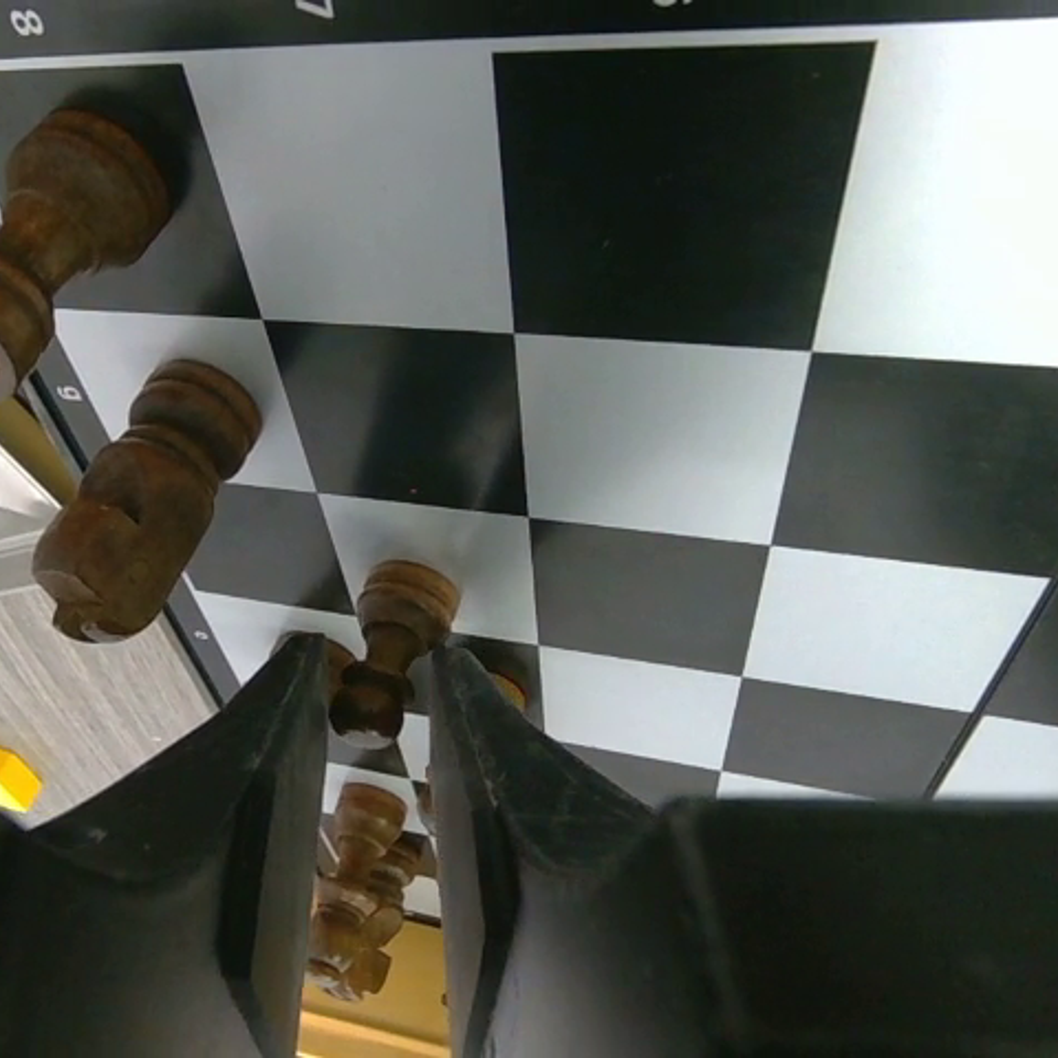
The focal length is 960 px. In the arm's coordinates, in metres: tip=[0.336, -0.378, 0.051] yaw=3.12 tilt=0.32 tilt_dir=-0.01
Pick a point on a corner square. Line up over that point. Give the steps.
Corner square: at (679, 144)
Going straight down, the gripper lands at: (369, 649)
Offset right in the image ≈ 0.028 m
Offset up in the image ≈ 0.083 m
Image right, in the arm's axes = (cos(yaw), sin(yaw)) = (cos(3.12), sin(3.12)) = (-1.000, 0.022)
Image up, in the arm's axes = (-sin(yaw), cos(yaw)) = (-0.022, -1.000)
Move = offset right · image right + offset up · image up = 0.028 · (-1.000, 0.022) + 0.083 · (-0.022, -1.000) = (-0.030, -0.082) m
Goal = tip + move = (0.336, -0.378) + (-0.030, -0.082) = (0.306, -0.460) m
Distance to move = √((-0.030)² + (-0.082)²) = 0.087 m
Lined up already (within 0.02 m)? 0.087 ≥ 0.02, so no
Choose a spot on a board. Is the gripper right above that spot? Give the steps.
Board: at (770, 331)
Going straight down, the gripper lands at: (369, 649)
Offset right in the image ≈ 0.042 m
Offset up in the image ≈ 0.064 m
Image right, in the arm's axes = (cos(yaw), sin(yaw)) = (cos(3.12), sin(3.12)) = (-1.000, 0.022)
Image up, in the arm's axes = (-sin(yaw), cos(yaw)) = (-0.022, -1.000)
Move = offset right · image right + offset up · image up = 0.042 · (-1.000, 0.022) + 0.064 · (-0.022, -1.000) = (-0.043, -0.063) m
Goal = tip + move = (0.336, -0.378) + (-0.043, -0.063) = (0.293, -0.441) m
Distance to move = √((-0.043)² + (-0.063)²) = 0.076 m
Lined up (within 0.02 m)? 0.076 ≥ 0.02, so no
